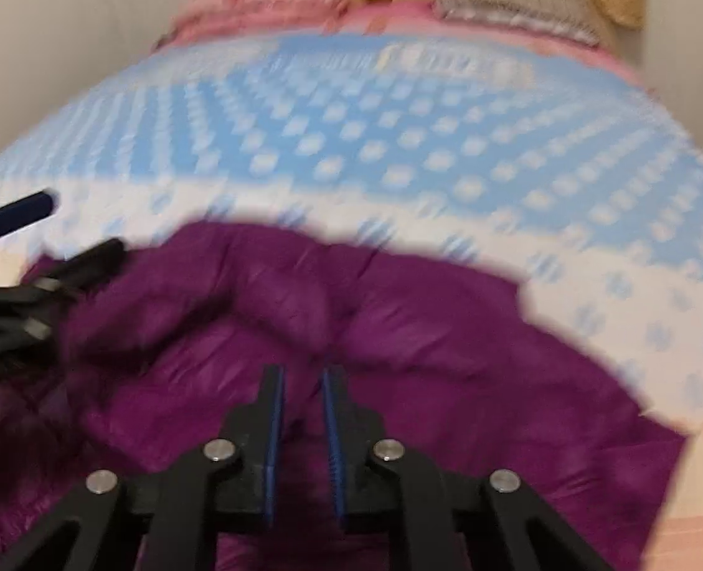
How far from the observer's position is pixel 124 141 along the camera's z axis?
45.8cm

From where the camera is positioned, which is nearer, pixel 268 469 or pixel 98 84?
pixel 268 469

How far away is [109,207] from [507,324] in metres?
0.381

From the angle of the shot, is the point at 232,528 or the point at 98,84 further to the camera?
the point at 98,84

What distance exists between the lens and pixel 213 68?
687 mm

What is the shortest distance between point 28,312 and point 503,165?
1.299 feet

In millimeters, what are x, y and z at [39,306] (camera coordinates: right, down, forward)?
(-112, 8, 105)

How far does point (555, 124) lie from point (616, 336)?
337 mm

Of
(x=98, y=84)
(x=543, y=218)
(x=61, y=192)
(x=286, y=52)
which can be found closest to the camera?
(x=543, y=218)

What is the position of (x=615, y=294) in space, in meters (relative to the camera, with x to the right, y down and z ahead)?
(0.202, 0.008, 0.240)

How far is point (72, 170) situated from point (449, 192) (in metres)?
0.495

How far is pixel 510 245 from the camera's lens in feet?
0.917

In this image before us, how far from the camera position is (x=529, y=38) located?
2.676 feet

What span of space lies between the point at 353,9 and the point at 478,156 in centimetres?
113.7

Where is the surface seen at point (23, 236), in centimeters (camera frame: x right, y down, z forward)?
(-37.6, -5.7, 32.1)

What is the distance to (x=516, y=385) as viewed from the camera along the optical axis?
16.4 cm

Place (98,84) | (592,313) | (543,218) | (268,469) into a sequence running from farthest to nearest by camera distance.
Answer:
(98,84) → (543,218) → (592,313) → (268,469)

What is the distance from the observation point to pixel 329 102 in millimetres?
473

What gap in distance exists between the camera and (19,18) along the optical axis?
2.933 ft

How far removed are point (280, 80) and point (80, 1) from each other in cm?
178.7

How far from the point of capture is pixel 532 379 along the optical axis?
0.545 ft

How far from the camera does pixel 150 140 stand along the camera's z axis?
1.462 ft

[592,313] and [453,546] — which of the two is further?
[592,313]
